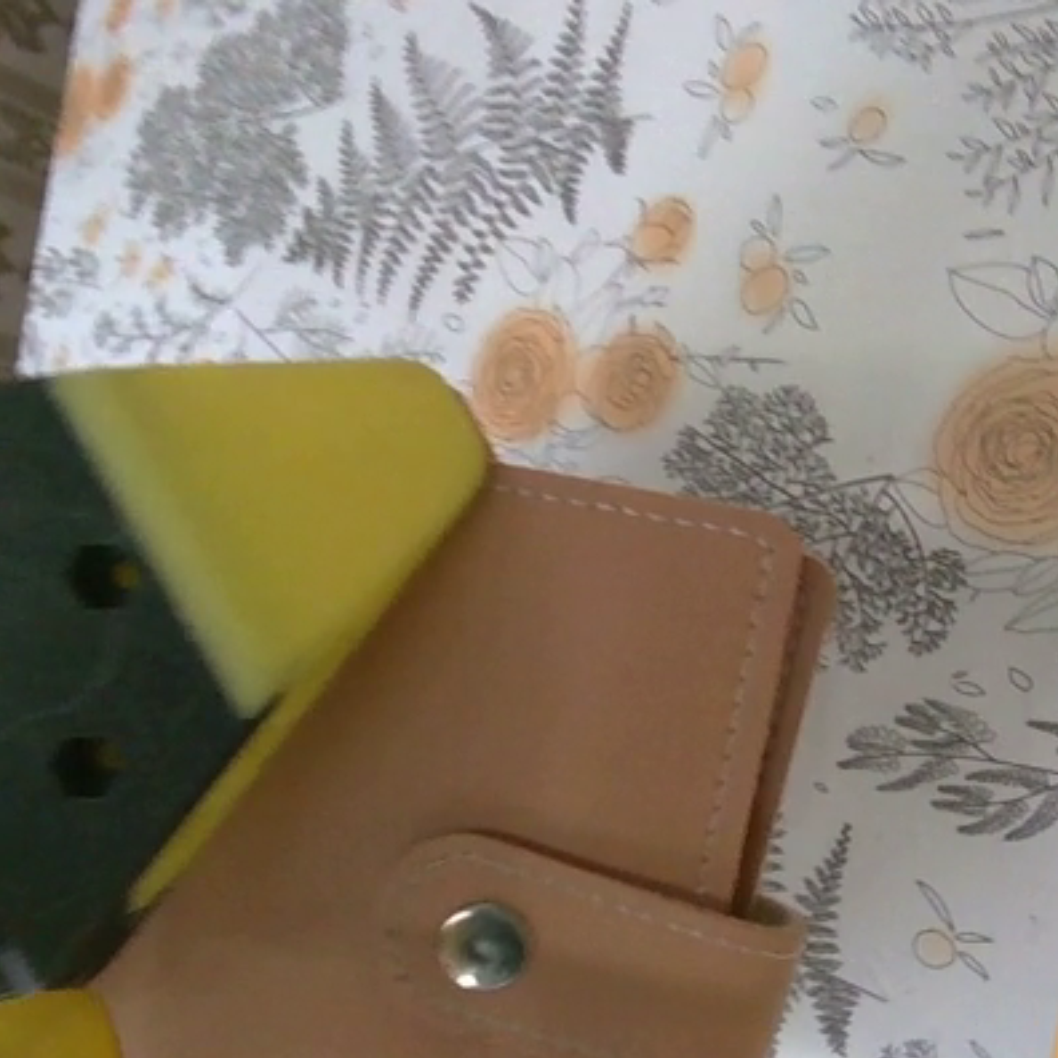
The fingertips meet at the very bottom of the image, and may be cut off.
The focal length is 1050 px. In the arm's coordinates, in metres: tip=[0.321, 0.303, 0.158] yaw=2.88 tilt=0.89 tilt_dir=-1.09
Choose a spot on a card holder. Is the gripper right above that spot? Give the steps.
Card holder: pixel (516, 883)
Spot straight below the gripper: (687, 1012)
Error right in the picture ~ -0.015 m
Error up in the picture ~ 0.013 m
Picture right, in the arm's axes = (cos(yaw), sin(yaw)) = (cos(2.88), sin(2.88)) = (-0.966, 0.259)
Picture up, in the arm's axes = (-sin(yaw), cos(yaw)) = (-0.259, -0.966)
Move = error right * picture right + error up * picture up = -0.015 * (-0.966, 0.259) + 0.013 * (-0.259, -0.966) = (0.011, -0.016) m
New position = tip + move = (0.321, 0.303) + (0.011, -0.016) = (0.332, 0.287) m
Distance to move = sqrt(0.011**2 + (-0.016)**2) = 0.019 m
Lined up (within 0.02 m)? 0.019 < 0.02, so yes
